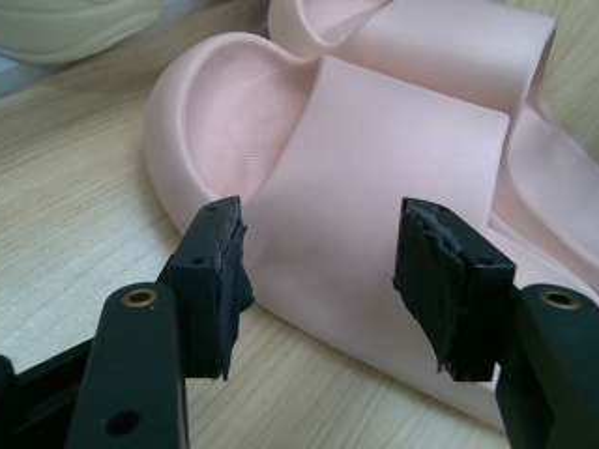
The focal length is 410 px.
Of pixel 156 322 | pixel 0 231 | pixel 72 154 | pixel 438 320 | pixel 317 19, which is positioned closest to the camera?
pixel 156 322

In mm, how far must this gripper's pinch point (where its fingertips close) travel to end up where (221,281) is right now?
40

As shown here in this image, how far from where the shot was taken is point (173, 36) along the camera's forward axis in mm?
214

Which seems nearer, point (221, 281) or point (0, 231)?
point (221, 281)

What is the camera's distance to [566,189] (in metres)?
0.237

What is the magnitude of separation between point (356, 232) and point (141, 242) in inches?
3.45

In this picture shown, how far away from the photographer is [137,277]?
15.9cm

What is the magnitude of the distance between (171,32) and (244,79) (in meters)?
0.068

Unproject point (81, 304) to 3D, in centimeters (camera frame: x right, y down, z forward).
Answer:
(-8.2, 3.0, 14.8)

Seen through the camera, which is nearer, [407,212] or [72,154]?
[407,212]

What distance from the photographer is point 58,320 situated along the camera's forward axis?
14.3 cm

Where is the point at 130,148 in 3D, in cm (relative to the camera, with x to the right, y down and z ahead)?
(-7.6, -3.4, 17.9)

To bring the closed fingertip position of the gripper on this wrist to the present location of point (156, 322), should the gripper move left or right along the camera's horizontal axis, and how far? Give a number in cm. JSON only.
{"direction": "left", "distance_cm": 2.8}

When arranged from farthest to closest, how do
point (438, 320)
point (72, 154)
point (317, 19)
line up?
point (317, 19), point (72, 154), point (438, 320)

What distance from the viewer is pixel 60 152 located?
167mm

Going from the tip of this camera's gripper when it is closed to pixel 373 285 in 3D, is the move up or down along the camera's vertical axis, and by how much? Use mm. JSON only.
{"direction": "down", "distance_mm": 20}

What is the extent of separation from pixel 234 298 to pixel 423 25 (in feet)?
0.538

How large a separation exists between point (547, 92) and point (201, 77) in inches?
11.59

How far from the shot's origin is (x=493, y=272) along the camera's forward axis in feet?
0.246

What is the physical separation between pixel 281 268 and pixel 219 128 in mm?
66

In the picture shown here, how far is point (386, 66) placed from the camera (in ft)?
0.626

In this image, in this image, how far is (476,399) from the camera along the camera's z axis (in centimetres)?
17.4

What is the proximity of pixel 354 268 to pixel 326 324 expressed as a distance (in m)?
0.030

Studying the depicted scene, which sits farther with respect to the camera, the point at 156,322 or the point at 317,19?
the point at 317,19

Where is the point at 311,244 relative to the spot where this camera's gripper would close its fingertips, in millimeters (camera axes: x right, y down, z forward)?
(0, 5, 37)

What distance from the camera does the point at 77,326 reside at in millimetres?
144

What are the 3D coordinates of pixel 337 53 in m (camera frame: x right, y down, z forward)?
(0.018, -0.082, 0.195)
